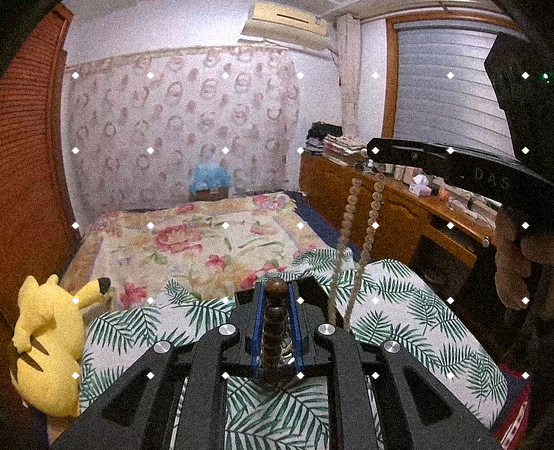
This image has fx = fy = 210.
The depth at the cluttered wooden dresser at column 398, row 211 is 125.0 centimetres.
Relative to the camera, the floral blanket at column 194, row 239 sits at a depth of 102.0 centimetres.
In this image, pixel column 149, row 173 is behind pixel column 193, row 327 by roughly 137.6 centimetres.
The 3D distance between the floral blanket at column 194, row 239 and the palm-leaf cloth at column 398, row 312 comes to 94.8 centimetres.
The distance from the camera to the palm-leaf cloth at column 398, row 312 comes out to 33.7 centimetres.
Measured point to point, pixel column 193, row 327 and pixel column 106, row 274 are 69.8 centimetres apart.
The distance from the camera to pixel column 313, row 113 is 201.2 centimetres.
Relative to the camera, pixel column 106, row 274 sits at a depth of 67.1 centimetres.
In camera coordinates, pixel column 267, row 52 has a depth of 149.5 centimetres.
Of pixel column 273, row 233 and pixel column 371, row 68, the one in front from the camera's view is pixel column 273, row 233.
